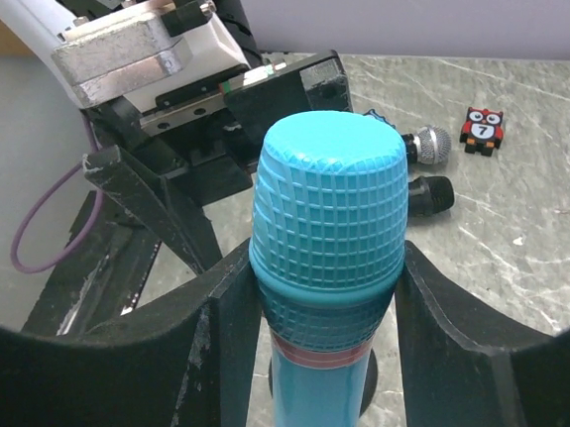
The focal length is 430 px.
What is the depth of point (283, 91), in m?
0.219
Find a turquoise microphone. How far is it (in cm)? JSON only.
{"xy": [331, 185], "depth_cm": 9.5}
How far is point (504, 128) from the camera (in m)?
0.602
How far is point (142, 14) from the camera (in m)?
0.157
